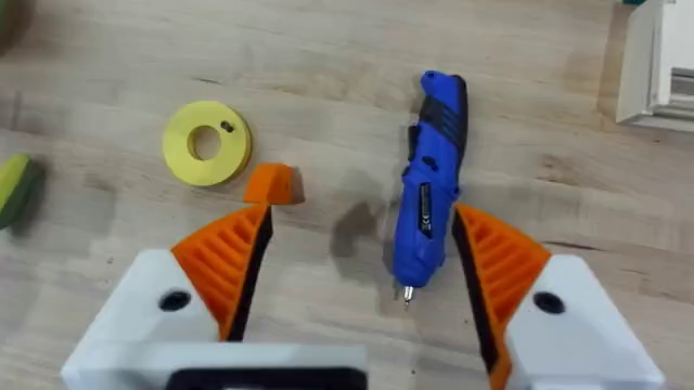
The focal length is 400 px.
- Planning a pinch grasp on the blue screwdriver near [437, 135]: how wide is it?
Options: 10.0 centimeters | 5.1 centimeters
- 5.1 centimeters
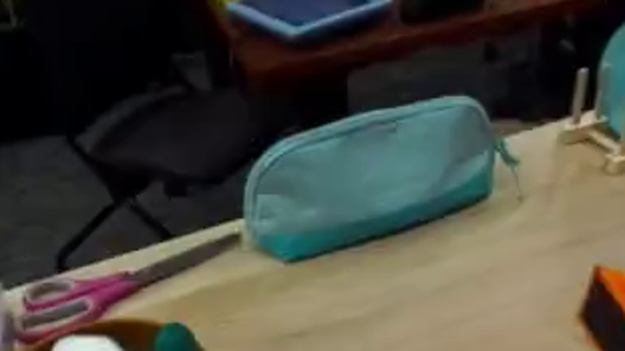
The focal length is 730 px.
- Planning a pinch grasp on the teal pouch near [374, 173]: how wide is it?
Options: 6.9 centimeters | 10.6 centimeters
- 10.6 centimeters
